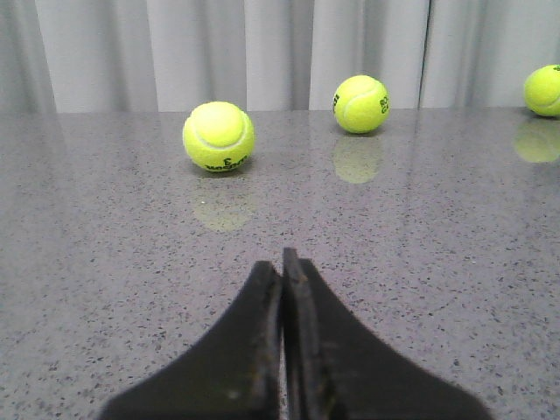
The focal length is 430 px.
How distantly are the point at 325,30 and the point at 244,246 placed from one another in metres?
0.409

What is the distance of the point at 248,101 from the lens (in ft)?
2.102

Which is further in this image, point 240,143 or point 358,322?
point 240,143

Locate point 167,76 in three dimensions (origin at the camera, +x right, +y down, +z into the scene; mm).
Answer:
(-165, -166, 629)

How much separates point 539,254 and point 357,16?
1.397 ft

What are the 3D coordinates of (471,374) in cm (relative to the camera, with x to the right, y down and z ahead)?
(8.4, 8.1, 19.1)

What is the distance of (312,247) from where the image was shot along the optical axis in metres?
0.289

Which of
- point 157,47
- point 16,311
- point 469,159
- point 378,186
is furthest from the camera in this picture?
point 157,47

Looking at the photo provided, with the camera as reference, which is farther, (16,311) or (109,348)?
(16,311)

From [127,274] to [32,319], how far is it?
5.5 centimetres

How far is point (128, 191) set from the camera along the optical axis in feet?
1.251

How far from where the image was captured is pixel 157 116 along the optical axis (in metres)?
0.625

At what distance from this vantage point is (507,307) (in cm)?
23.0

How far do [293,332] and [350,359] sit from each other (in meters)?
0.028

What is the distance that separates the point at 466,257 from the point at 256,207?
0.157 meters

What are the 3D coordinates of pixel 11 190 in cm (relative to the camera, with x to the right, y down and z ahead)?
(-24.2, 0.0, 38.9)

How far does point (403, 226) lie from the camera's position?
1.027 feet

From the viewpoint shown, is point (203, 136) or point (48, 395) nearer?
point (48, 395)

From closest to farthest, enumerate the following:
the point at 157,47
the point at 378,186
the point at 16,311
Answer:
1. the point at 16,311
2. the point at 378,186
3. the point at 157,47

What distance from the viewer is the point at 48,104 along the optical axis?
0.653 metres

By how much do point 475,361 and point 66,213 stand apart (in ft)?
1.000

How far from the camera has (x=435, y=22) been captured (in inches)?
23.05

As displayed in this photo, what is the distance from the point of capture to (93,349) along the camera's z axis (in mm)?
209
